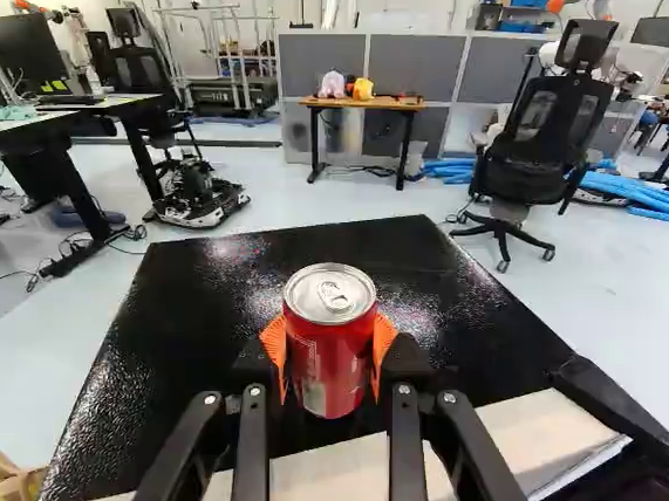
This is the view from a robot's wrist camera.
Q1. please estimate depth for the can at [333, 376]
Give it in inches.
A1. 6.8

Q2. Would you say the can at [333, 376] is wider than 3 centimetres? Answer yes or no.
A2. Yes

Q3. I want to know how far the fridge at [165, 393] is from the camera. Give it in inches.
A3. 9.4

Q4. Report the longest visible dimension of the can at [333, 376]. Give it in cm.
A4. 11.0

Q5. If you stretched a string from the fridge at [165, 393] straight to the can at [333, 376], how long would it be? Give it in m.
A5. 0.163

